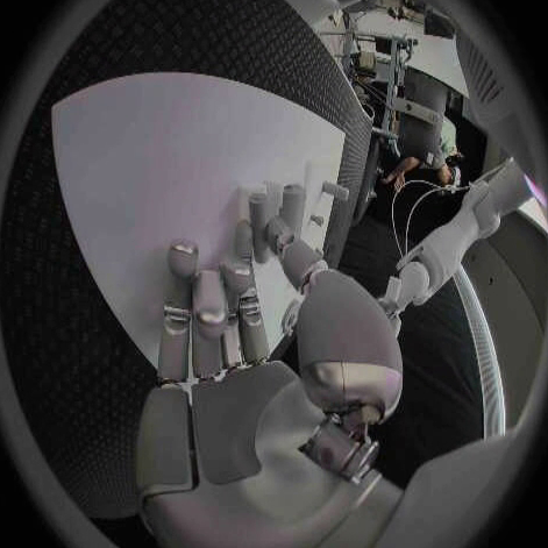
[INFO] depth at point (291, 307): 33.5 centimeters
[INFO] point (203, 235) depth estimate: 10.8 centimeters
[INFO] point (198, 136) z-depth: 7.5 centimeters
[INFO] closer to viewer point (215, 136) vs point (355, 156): point (215, 136)
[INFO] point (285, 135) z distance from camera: 13.6 centimeters
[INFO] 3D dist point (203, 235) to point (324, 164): 22.0 centimeters
